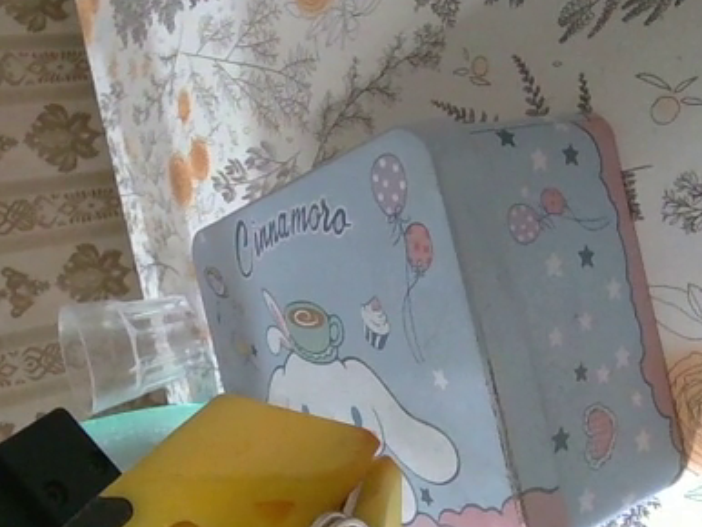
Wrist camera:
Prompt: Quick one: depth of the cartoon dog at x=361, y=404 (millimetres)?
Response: The camera is 234 millimetres from the cartoon dog at x=361, y=404.

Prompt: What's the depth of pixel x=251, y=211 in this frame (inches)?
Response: Depth: 10.6 inches.

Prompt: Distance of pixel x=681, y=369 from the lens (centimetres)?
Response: It's roughly 22.2 centimetres from the lens.

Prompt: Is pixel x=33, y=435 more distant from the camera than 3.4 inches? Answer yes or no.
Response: Yes.

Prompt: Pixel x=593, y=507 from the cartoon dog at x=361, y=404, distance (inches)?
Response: Around 3.0 inches.

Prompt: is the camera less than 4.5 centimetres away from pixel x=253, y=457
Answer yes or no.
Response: No.

